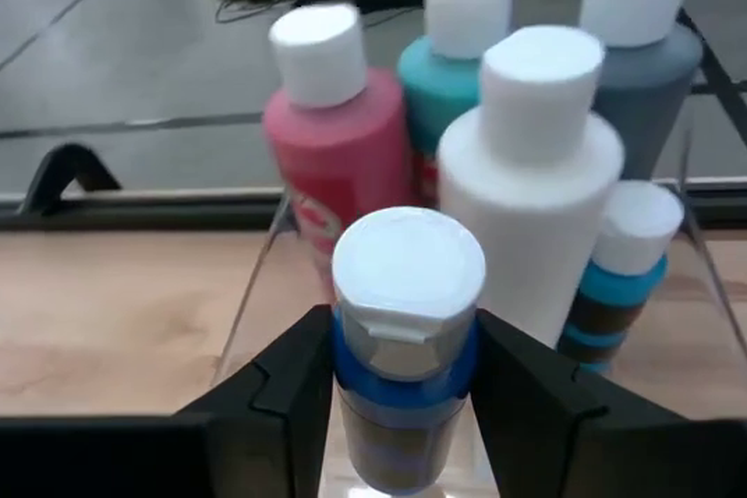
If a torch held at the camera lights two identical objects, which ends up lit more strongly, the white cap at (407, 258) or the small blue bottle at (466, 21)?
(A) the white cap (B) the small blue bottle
(A)

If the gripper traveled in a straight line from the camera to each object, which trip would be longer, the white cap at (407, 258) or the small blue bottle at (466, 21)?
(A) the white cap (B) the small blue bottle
(B)

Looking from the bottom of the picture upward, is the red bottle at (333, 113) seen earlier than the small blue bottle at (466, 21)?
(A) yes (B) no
(A)

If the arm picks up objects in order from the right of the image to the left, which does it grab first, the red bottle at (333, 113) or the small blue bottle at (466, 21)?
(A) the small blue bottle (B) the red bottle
(A)

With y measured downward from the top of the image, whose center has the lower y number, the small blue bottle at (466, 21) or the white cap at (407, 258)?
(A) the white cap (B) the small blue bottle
(B)

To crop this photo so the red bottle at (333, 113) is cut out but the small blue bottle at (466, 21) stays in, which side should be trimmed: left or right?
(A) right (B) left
(B)

